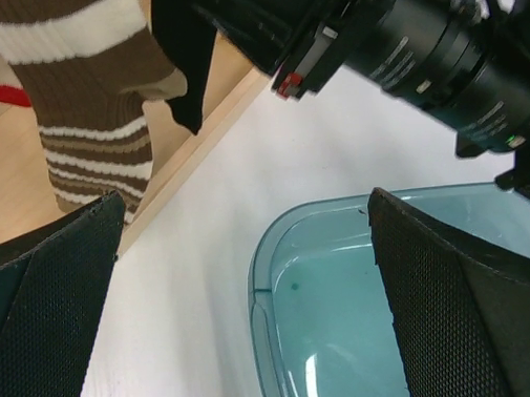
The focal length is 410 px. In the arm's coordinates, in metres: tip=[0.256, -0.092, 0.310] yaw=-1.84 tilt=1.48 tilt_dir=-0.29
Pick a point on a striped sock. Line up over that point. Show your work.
Striped sock: pixel (63, 29)
Spot straight below the gripper: (191, 338)
Gap right in the image ~ -0.081 m
Gap up in the image ~ 0.075 m
Image right, in the arm's axes = (cos(yaw), sin(yaw)) = (cos(-1.84), sin(-1.84)) = (-0.266, -0.964)
Image up, in the arm's axes = (-sin(yaw), cos(yaw)) = (0.964, -0.266)
Move = gap right * image right + gap up * image up = -0.081 * (-0.266, -0.964) + 0.075 * (0.964, -0.266) = (0.094, 0.058) m
Target = tip + move = (0.256, -0.092) + (0.094, 0.058) = (0.350, -0.034) m
Length of the move = sqrt(0.094**2 + 0.058**2) = 0.110 m
Lined up already (within 0.02 m)? 0.110 >= 0.02, so no
